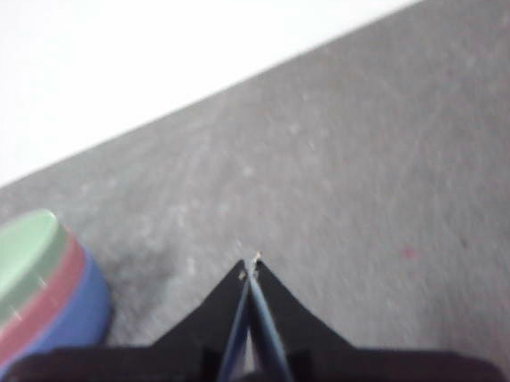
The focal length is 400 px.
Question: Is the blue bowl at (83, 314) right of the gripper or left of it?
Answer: left

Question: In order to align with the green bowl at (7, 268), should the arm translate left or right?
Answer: left

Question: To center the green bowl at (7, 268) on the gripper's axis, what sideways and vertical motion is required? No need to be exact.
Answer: left: 24 centimetres; down: 14 centimetres

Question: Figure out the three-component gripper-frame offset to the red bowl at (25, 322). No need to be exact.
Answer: left: 16 centimetres; down: 12 centimetres; forward: 12 centimetres

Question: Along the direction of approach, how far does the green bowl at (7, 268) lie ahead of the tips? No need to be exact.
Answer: approximately 23 centimetres

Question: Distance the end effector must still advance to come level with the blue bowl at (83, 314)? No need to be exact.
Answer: approximately 15 centimetres

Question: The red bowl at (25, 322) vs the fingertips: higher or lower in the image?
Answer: lower

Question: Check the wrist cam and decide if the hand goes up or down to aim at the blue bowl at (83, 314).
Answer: down

